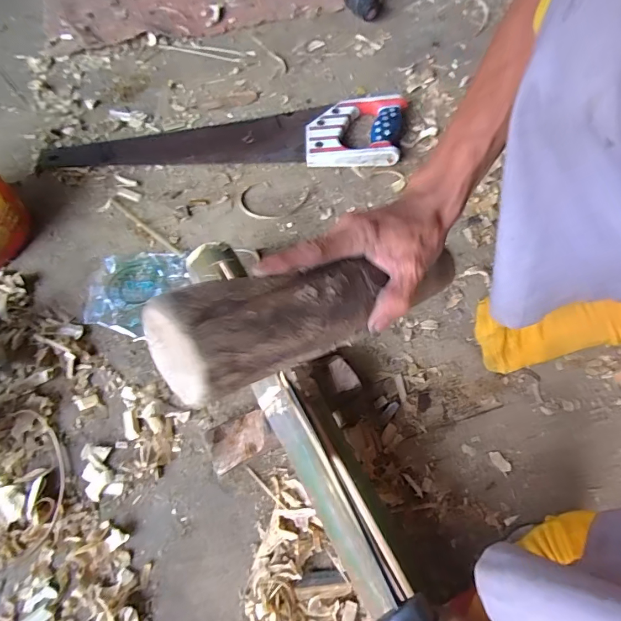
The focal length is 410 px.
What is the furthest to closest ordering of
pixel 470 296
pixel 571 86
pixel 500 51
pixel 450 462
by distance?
pixel 470 296 > pixel 450 462 > pixel 500 51 > pixel 571 86

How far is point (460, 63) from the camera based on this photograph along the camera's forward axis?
0.642 metres

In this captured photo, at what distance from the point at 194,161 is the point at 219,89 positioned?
0.144 meters

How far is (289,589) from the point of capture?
1.227 ft

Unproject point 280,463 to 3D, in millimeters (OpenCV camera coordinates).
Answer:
(-31, 159, 427)

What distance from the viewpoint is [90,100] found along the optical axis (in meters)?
0.625

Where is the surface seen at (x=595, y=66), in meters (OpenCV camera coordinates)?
(0.106, -0.090, 0.153)

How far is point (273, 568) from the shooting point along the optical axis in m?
0.381

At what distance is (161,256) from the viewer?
1.691ft

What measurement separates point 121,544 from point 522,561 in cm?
34.7

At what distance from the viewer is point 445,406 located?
45.0cm

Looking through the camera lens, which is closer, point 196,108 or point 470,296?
point 470,296

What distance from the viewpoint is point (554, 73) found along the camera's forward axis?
16.9cm

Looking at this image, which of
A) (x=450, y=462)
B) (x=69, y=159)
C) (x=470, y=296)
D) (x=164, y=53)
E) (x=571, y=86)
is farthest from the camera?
(x=164, y=53)

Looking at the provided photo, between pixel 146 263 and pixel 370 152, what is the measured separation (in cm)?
32.5

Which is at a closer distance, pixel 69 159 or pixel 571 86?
pixel 571 86

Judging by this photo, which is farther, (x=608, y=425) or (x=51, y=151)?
(x=51, y=151)

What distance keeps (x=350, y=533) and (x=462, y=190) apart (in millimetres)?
286

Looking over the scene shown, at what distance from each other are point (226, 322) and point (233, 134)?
0.455 meters

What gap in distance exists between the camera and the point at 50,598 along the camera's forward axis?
1.213ft

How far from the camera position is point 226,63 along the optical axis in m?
0.652

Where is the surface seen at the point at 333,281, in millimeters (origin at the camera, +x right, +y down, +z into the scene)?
(15, -19, 273)

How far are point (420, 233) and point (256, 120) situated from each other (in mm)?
410
